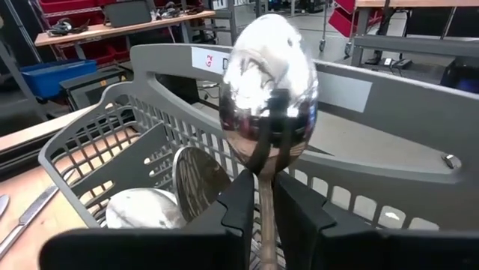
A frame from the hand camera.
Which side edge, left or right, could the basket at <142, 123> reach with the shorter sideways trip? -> left
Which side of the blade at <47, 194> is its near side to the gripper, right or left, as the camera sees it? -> right
